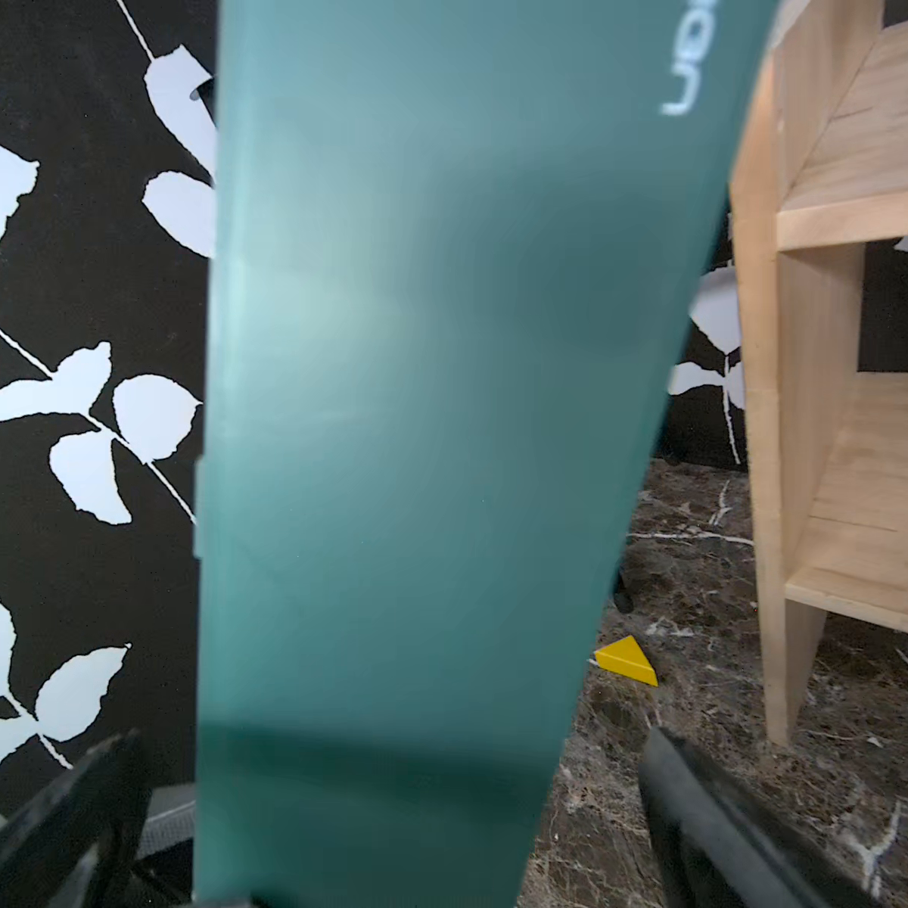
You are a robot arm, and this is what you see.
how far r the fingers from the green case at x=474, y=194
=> ~89 millimeters
